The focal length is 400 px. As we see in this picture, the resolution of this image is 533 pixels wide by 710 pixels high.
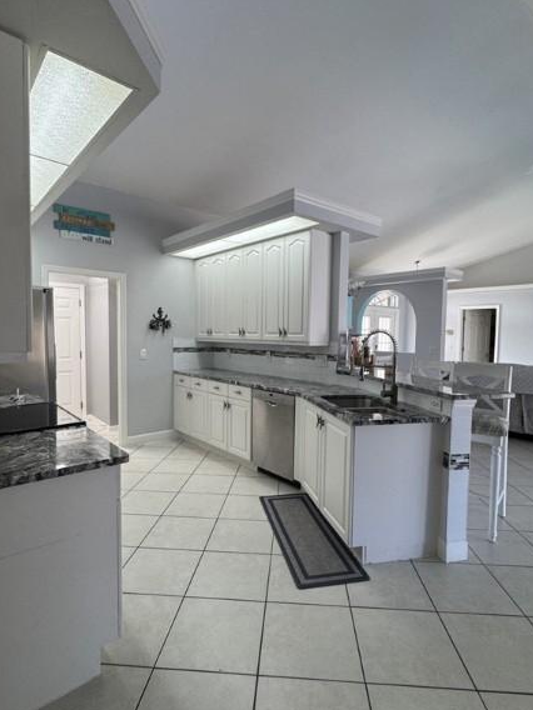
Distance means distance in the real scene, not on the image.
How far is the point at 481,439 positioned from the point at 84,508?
8.24ft

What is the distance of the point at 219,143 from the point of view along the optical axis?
130 inches

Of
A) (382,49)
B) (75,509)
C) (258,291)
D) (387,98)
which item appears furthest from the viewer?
(258,291)

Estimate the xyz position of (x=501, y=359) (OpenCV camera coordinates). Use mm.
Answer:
(5197, 96, 8750)

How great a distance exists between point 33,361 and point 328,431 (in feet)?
8.28

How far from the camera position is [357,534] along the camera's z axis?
229 cm

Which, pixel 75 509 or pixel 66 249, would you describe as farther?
pixel 66 249

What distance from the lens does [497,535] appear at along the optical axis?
2657mm

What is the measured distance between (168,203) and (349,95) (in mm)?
2232

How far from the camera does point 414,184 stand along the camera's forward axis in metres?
4.65

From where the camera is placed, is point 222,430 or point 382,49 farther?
point 222,430

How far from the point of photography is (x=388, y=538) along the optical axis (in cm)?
234

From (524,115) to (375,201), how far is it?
171cm

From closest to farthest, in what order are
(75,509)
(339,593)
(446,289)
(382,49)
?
1. (75,509)
2. (339,593)
3. (382,49)
4. (446,289)

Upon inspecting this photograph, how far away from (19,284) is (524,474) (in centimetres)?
440

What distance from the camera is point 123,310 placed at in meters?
4.65

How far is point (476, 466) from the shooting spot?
398 centimetres

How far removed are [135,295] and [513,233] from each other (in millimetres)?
6826

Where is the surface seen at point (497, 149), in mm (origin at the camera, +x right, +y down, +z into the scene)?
(2430, -2168, 4164)

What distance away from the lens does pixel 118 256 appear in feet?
15.0

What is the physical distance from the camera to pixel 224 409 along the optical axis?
4130 mm

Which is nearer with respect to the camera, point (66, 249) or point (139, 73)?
point (139, 73)

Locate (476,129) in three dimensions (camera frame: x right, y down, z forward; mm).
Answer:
(1947, -2100, 3678)
